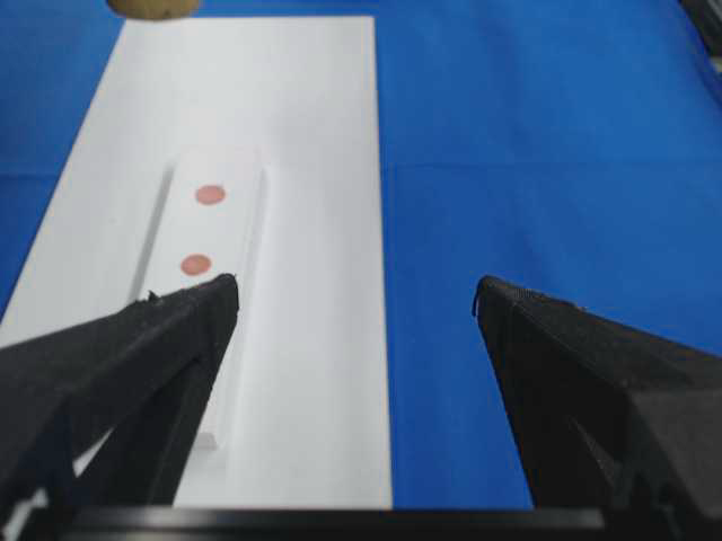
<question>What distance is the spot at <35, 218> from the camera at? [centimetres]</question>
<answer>approximately 48.8 centimetres</answer>
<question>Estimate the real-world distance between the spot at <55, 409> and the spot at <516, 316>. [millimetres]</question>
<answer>approximately 81 millimetres</answer>
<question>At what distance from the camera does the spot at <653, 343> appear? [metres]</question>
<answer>approximately 0.112 metres</answer>
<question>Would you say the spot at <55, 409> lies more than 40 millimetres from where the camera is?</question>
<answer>yep</answer>
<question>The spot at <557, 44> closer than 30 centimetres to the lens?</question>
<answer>nope</answer>
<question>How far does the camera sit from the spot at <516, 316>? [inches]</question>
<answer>approximately 5.3 inches</answer>
